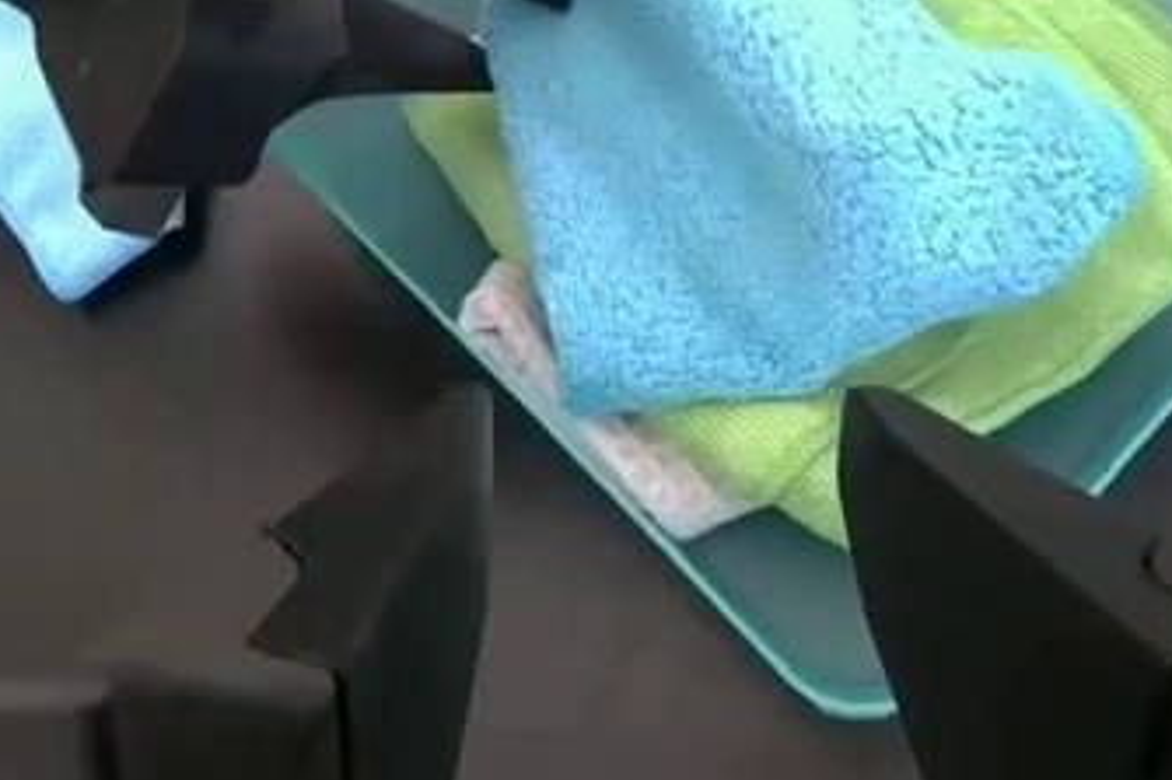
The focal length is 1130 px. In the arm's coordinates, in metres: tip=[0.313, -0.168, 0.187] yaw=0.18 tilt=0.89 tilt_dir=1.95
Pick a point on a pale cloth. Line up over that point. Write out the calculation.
Pale cloth: pixel (603, 428)
Where the gripper would land: (786, 687)
Gap right in the image ≈ -0.036 m
Gap up in the image ≈ 0.057 m
Image right, in the arm's axes = (cos(yaw), sin(yaw)) = (cos(0.18), sin(0.18)) = (0.984, 0.179)
Image up, in the arm's axes = (-sin(yaw), cos(yaw)) = (-0.179, 0.984)
Move = gap right × image right + gap up × image up = -0.036 × (0.984, 0.179) + 0.057 × (-0.179, 0.984) = (-0.046, 0.050) m
Goal = tip + move = (0.313, -0.168) + (-0.046, 0.050) = (0.267, -0.118) m
Length of the move = √((-0.046)² + 0.050²) = 0.068 m
Lined up already (within 0.02 m)? 0.068 ≥ 0.02, so no
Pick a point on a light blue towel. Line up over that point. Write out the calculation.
Light blue towel: pixel (778, 204)
Where the gripper would land: (786, 687)
Gap right in the image ≈ 0.012 m
Gap up in the image ≈ 0.093 m
Image right, in the arm's axes = (cos(yaw), sin(yaw)) = (cos(0.18), sin(0.18)) = (0.984, 0.179)
Image up, in the arm's axes = (-sin(yaw), cos(yaw)) = (-0.179, 0.984)
Move = gap right × image right + gap up × image up = 0.012 × (0.984, 0.179) + 0.093 × (-0.179, 0.984) = (-0.005, 0.094) m
Goal = tip + move = (0.313, -0.168) + (-0.005, 0.094) = (0.308, -0.074) m
Length of the move = √((-0.005)² + 0.094²) = 0.094 m
Lined up already (within 0.02 m)? 0.094 ≥ 0.02, so no
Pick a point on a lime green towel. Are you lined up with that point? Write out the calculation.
Lime green towel: pixel (1075, 22)
Where the gripper would land: (786, 687)
Gap right in the image ≈ 0.088 m
Gap up in the image ≈ 0.144 m
Image right, in the arm's axes = (cos(yaw), sin(yaw)) = (cos(0.18), sin(0.18)) = (0.984, 0.179)
Image up, in the arm's axes = (-sin(yaw), cos(yaw)) = (-0.179, 0.984)
Move = gap right × image right + gap up × image up = 0.088 × (0.984, 0.179) + 0.144 × (-0.179, 0.984) = (0.061, 0.157) m
Goal = tip + move = (0.313, -0.168) + (0.061, 0.157) = (0.374, -0.011) m
Length of the move = √(0.061² + 0.157²) = 0.168 m
Lined up (within 0.02 m)? 0.168 ≥ 0.02, so no
